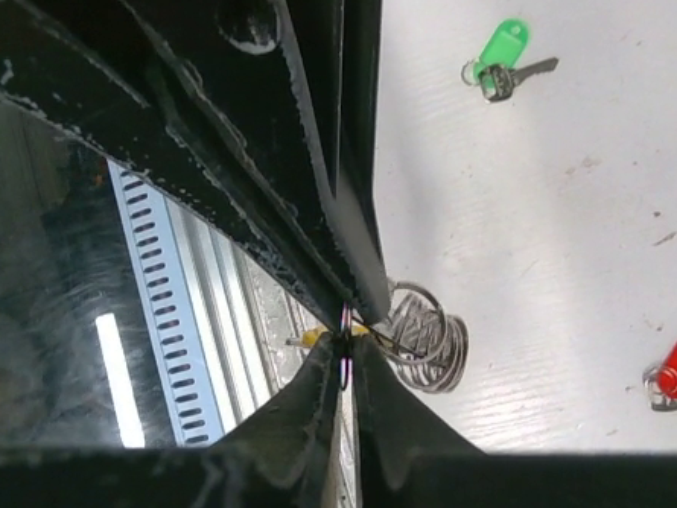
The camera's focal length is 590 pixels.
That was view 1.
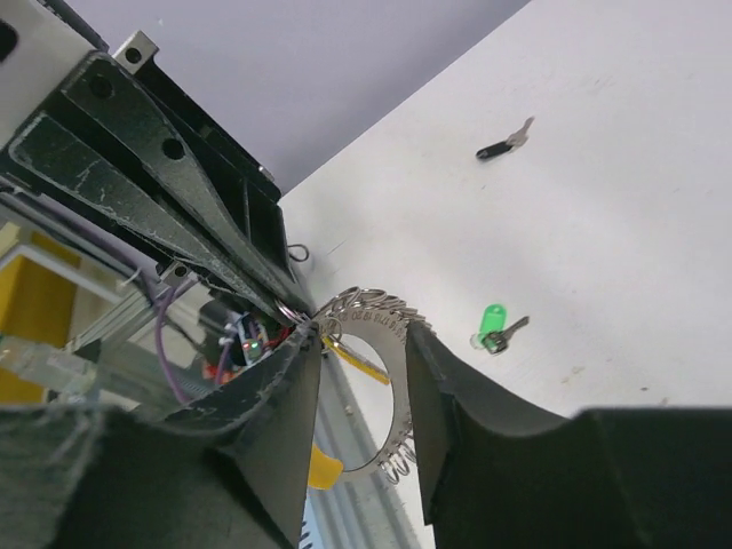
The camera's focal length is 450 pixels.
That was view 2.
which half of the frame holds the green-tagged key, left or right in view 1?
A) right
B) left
A
